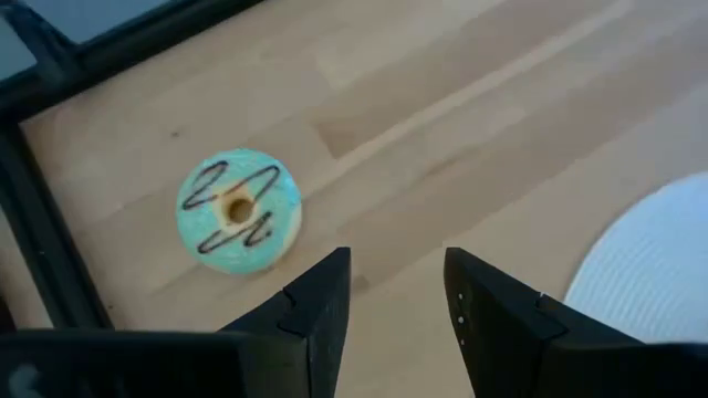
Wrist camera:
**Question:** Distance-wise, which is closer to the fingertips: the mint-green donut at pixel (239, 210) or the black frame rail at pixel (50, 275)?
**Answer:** the mint-green donut

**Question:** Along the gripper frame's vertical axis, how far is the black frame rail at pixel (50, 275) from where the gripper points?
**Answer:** down 6.7 cm

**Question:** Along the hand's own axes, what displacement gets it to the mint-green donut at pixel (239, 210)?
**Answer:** left 8.6 cm, down 2.8 cm and forward 11.7 cm

